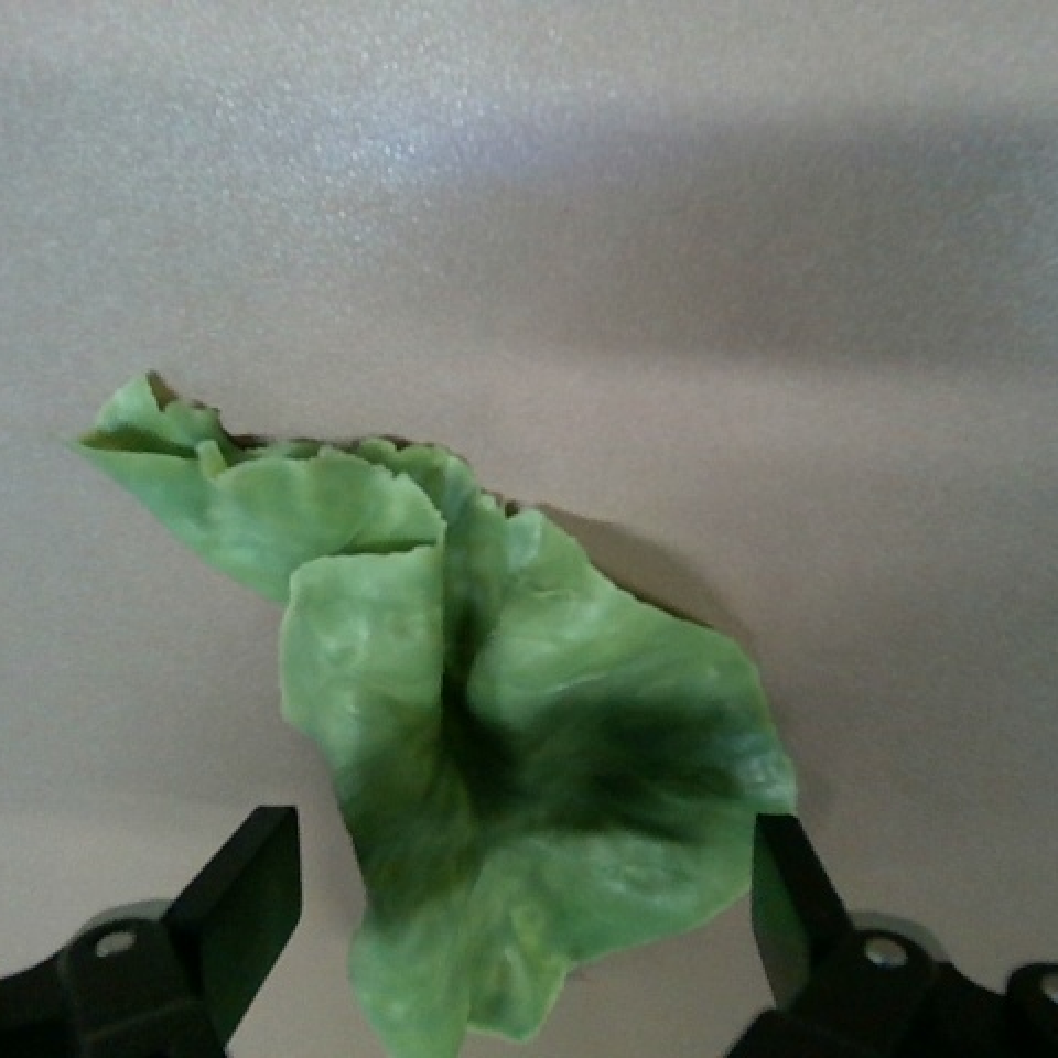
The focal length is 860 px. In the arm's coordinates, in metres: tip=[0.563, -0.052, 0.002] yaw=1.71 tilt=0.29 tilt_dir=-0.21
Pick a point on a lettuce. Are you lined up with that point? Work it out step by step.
Lettuce: pixel (486, 750)
Spot straight below the gripper: (526, 861)
Offset right in the picture ~ -0.005 m
Offset up in the picture ~ 0.029 m
Picture right, in the arm's axes = (cos(yaw), sin(yaw)) = (cos(1.71), sin(1.71)) = (-0.139, 0.990)
Picture up, in the arm's axes = (-sin(yaw), cos(yaw)) = (-0.990, -0.139)
Move = offset right * picture right + offset up * picture up = -0.005 * (-0.139, 0.990) + 0.029 * (-0.990, -0.139) = (-0.028, -0.009) m
Target = tip + move = (0.563, -0.052) + (-0.028, -0.009) = (0.535, -0.061) m
Length of the move = sqrt((-0.028)**2 + (-0.009)**2) = 0.029 m
Lined up (within 0.02 m)? 0.029 >= 0.02, so no
